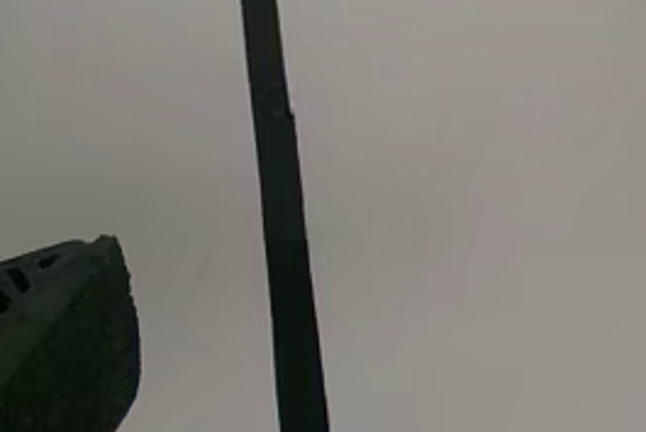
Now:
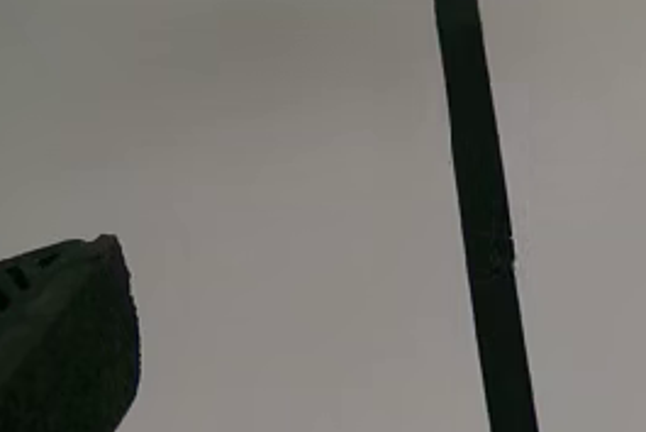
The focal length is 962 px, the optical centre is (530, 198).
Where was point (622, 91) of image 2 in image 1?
[439, 312]
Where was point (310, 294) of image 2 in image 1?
out of view
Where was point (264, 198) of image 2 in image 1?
hidden
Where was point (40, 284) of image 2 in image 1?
on the gripper
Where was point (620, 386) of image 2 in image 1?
out of view
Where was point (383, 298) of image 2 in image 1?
out of view
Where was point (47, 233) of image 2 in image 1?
out of view
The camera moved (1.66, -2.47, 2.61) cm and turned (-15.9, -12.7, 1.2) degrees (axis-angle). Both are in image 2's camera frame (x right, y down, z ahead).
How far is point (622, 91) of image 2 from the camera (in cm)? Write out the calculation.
Match in image 1: (439, 312)
Lens distortion: small
Corrected for the turn = (439, 312) rotated by (15.9, 12.7, -1.2) degrees = (654, 42)
Shift in y = 42 - 91 = -49 px
Pixels from centre = 42 - 198 = -156 px
Depth = (focal length · move down - pixels from centre · move ahead) / shift = (962 · (-2.47) - (-156) · 2.61) / (-49) = (-2376.14 - (-407.16)) / (-49) = -1968.98 / (-49) = 40.2 cm
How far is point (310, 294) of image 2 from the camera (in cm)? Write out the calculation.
Match in image 1: out of view, so can't triangulate
Estimated depth ≈ 37.8 cm
